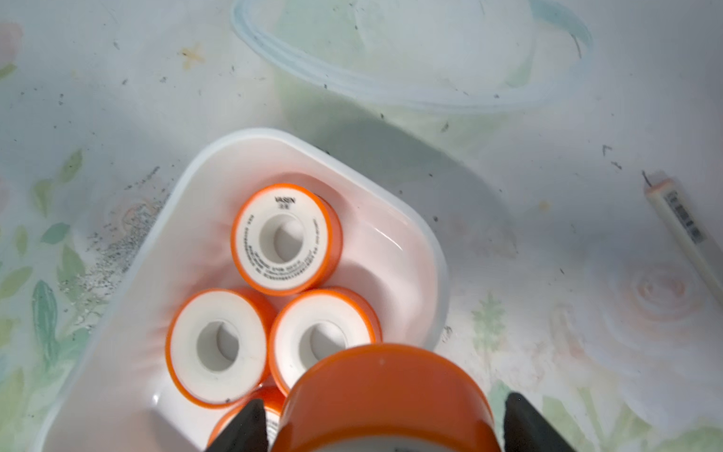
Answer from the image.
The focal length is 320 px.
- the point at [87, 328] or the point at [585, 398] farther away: The point at [87, 328].
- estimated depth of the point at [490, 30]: 0.237 m.
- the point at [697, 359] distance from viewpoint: 0.191 m.
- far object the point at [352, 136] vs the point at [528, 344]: The point at [352, 136].
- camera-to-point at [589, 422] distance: 0.199 m.
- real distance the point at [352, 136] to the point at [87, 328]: 0.260 m.
